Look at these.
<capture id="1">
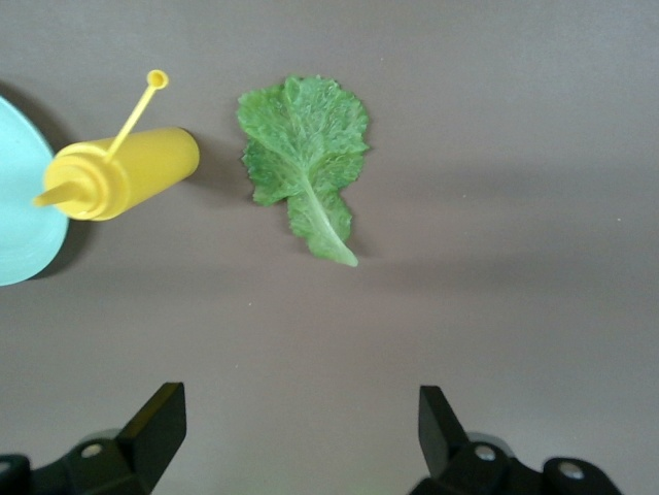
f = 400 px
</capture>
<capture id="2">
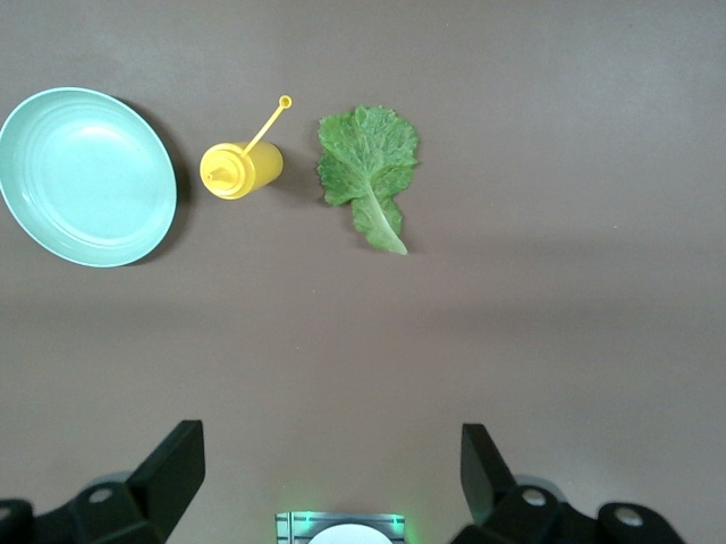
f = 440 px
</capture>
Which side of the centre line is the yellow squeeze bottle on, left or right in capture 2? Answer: left
